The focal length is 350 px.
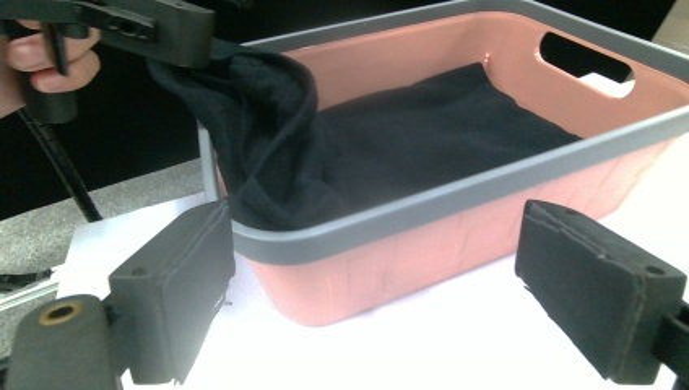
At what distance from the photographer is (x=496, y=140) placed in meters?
0.253

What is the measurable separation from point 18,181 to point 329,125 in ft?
4.197

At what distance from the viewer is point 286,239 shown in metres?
0.126

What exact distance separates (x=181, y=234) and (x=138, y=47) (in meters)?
0.083

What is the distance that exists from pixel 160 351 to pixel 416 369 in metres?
0.145

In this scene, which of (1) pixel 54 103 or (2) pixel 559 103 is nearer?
(1) pixel 54 103

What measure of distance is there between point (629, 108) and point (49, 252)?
148.6 cm

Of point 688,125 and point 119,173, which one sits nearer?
point 688,125

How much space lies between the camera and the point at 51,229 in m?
1.216

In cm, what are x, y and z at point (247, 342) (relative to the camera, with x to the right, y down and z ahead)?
(-5.2, 8.0, 19.1)

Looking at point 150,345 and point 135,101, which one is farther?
point 135,101

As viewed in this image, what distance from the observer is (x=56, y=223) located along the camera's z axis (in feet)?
4.056

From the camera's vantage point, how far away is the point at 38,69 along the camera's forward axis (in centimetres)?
17.6

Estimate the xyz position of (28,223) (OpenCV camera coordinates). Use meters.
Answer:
(-1.114, 0.104, 1.238)

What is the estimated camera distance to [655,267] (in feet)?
0.204

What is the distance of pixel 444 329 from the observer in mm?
190

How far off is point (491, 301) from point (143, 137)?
1.208 m

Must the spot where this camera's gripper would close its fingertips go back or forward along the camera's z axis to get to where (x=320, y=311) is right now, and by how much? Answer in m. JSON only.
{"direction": "forward", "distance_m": 0.068}

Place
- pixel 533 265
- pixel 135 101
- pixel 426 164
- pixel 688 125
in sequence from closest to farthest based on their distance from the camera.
pixel 533 265 → pixel 688 125 → pixel 426 164 → pixel 135 101

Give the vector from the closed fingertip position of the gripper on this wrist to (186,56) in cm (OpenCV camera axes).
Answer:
(-6.3, -5.4, 0.7)

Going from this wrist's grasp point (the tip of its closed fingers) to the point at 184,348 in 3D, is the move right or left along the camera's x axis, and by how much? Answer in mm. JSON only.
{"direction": "left", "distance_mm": 41}

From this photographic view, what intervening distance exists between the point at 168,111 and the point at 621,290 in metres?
1.235

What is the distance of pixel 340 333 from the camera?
19.1cm

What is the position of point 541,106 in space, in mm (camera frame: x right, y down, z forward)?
(162, -72, 287)

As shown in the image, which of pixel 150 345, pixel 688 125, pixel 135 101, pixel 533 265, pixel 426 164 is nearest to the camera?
pixel 150 345

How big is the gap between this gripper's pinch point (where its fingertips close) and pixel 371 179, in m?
0.134

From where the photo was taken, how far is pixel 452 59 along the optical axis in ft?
1.063
